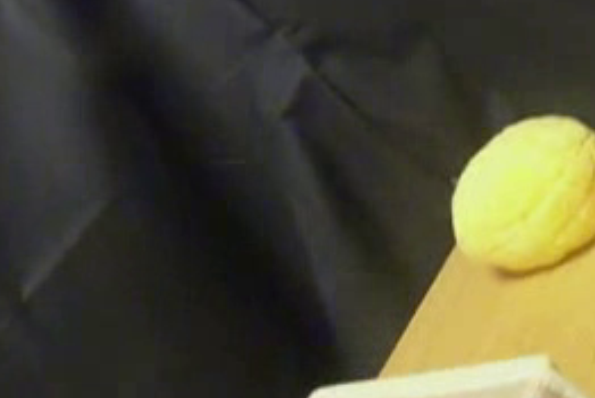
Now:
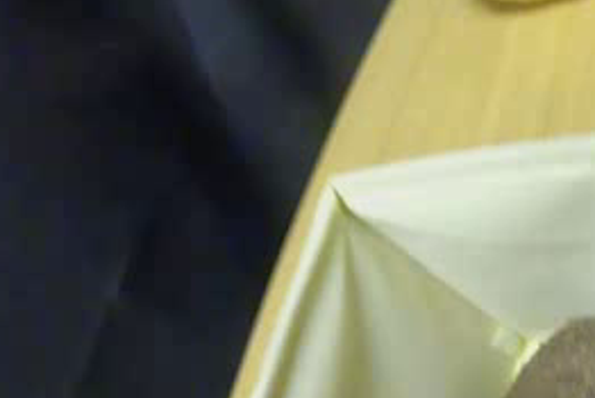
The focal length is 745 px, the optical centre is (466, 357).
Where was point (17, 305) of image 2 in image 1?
out of view
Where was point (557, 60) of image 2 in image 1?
[534, 310]
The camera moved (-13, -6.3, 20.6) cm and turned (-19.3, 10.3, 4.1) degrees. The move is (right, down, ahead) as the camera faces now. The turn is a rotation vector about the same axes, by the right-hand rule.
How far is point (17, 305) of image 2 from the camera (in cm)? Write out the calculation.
Same point in image 1: out of view, so can't triangulate
Depth ≈ 66.6 cm
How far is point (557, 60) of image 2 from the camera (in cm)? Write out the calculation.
Same point in image 1: (534, 310)
Lens distortion: too large to triangulate
Depth ≈ 45.0 cm
